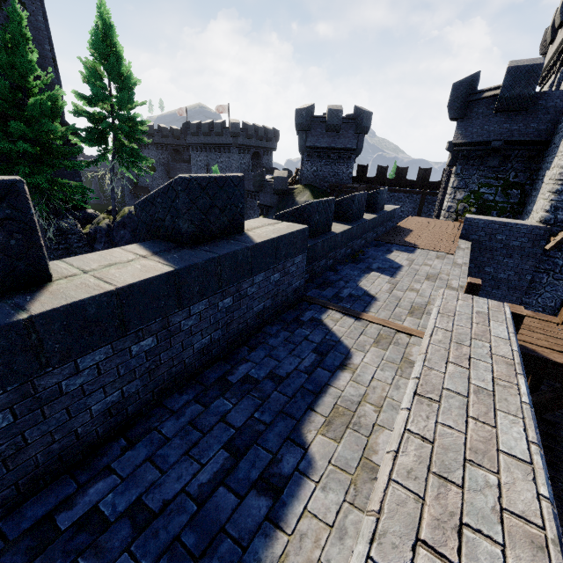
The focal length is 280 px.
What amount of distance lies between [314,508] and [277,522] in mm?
355

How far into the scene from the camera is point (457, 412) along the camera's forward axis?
7.82ft

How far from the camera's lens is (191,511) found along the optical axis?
252 cm

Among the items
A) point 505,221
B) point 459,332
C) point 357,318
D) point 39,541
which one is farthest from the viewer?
point 505,221

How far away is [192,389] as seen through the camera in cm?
384

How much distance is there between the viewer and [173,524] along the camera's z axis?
242 cm

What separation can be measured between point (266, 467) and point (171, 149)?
203 ft

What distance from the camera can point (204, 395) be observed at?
12.4 ft

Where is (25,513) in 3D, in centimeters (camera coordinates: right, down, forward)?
(-222, 201, 244)

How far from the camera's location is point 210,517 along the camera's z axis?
2.48 metres

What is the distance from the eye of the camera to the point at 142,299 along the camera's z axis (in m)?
3.04

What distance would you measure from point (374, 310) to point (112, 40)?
78.2 feet

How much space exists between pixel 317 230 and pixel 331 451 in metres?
5.63

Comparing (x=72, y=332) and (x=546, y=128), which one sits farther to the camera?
(x=546, y=128)

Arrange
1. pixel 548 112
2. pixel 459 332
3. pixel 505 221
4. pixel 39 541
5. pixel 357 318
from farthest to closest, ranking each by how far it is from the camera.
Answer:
pixel 548 112 > pixel 505 221 > pixel 357 318 > pixel 459 332 > pixel 39 541

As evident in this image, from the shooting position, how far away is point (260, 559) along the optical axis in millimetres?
2234

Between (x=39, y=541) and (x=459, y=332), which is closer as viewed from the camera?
(x=39, y=541)

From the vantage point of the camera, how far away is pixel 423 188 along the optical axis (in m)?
27.0

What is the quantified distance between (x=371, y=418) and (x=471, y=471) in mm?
1688

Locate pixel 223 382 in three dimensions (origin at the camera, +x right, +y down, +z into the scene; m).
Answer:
(-0.82, 1.44, 4.02)

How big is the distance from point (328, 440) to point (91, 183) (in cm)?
8911

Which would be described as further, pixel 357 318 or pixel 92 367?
pixel 357 318

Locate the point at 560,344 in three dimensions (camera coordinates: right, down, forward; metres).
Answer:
(4.95, 1.12, 4.99)
